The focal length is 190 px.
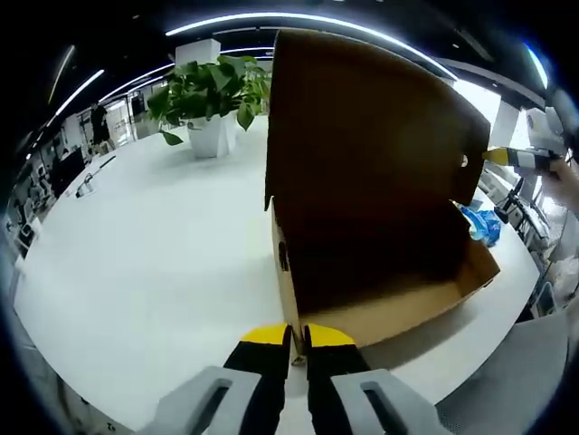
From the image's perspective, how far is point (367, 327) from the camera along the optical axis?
18.3 centimetres

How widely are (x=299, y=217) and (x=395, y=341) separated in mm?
188

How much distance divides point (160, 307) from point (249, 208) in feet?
0.705

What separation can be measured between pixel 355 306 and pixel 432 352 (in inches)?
5.17

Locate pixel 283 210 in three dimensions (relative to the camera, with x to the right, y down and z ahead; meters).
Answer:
(-0.016, -0.027, 0.205)

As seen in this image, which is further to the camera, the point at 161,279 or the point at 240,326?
the point at 161,279

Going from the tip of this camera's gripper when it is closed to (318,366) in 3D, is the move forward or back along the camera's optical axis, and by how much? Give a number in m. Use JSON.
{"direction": "back", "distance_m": 0.060}

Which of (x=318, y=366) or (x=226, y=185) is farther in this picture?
(x=226, y=185)

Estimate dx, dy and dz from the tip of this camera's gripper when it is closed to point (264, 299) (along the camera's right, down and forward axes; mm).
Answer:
(-37, 24, 89)

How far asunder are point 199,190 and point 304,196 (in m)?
0.271

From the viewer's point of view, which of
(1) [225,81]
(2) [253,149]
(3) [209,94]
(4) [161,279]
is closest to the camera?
(4) [161,279]

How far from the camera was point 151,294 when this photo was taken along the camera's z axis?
19.2 centimetres

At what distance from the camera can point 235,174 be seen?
0.403 metres

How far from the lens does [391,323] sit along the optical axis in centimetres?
18.4

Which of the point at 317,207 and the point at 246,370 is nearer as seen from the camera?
the point at 246,370

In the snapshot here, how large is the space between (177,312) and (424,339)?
311mm

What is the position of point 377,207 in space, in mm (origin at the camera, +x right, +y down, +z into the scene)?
(99, -35, 223)

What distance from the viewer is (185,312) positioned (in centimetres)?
18.7

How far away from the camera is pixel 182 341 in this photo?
16.2cm

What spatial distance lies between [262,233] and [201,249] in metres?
0.097

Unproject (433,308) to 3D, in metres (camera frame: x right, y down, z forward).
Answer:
(0.182, 0.097, 0.196)

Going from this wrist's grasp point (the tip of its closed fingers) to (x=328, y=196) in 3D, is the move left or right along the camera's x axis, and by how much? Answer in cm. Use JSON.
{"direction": "right", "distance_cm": 3.5}

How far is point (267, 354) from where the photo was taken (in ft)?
0.242

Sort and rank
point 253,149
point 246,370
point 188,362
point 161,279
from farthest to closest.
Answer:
point 253,149, point 161,279, point 188,362, point 246,370

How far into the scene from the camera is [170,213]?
301 mm

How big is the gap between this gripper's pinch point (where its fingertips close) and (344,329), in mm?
91

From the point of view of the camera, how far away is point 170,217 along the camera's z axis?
0.295m
